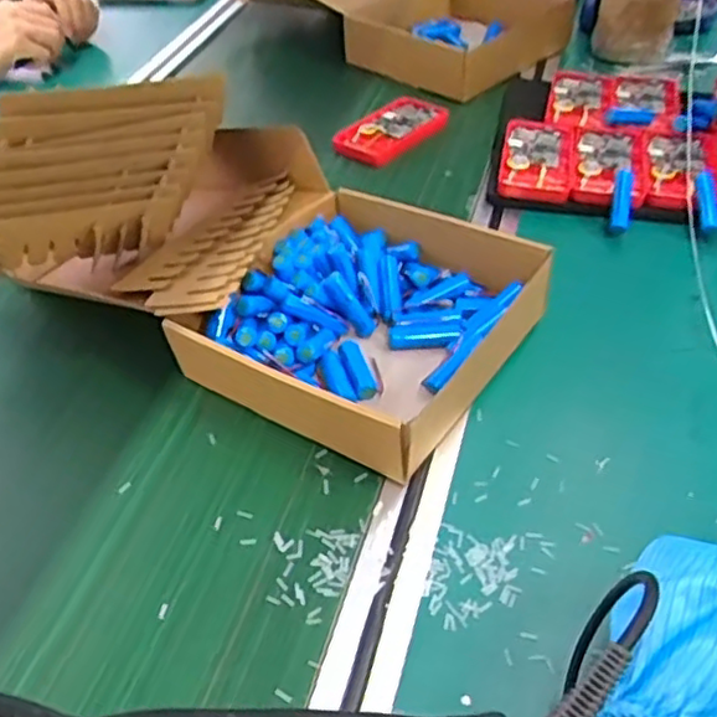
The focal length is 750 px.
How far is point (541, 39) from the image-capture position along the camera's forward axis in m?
0.982

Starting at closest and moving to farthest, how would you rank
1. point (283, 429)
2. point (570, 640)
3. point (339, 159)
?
point (570, 640) → point (283, 429) → point (339, 159)

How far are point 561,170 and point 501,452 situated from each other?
13.33 inches

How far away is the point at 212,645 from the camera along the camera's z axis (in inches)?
14.91

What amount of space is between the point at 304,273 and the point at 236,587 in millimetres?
245

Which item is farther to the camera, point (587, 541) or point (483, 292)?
point (483, 292)

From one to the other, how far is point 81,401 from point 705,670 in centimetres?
46.3

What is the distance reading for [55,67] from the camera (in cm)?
105.7

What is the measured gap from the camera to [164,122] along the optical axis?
1.995 ft

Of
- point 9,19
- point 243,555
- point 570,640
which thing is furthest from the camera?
point 9,19

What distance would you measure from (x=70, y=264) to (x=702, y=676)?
50.6cm

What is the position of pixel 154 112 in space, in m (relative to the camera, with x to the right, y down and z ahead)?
(-0.160, -0.191, 0.602)

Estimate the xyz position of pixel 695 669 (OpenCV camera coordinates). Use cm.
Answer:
(13.4, 12.4, 29.1)

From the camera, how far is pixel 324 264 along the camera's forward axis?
0.565 m

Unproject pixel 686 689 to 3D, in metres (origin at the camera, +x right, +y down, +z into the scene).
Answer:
(0.129, 0.130, 0.287)

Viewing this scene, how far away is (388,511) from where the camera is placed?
1.465ft

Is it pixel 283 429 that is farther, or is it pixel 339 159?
pixel 339 159

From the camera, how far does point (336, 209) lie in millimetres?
633

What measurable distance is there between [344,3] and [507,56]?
13.36 inches

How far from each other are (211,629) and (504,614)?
6.19 inches

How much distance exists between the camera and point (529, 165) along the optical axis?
2.346ft

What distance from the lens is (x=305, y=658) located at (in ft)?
1.233

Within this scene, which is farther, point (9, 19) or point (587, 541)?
point (9, 19)
